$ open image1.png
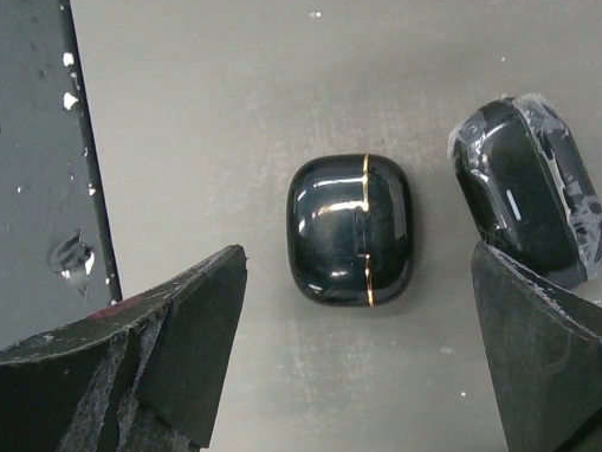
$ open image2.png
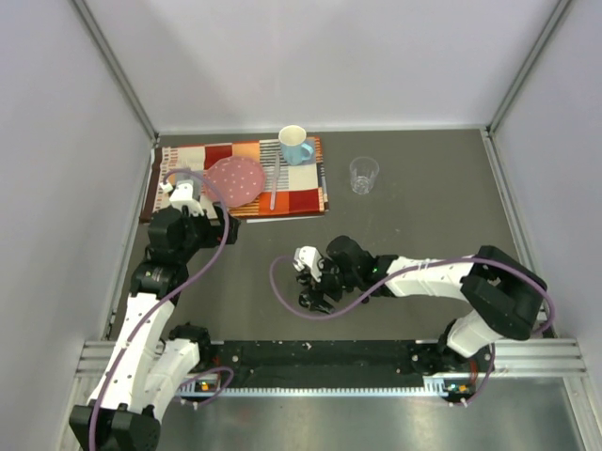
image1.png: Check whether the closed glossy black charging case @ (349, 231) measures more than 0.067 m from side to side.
No

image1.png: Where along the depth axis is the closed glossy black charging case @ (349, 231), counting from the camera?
Depth: 0.15 m.

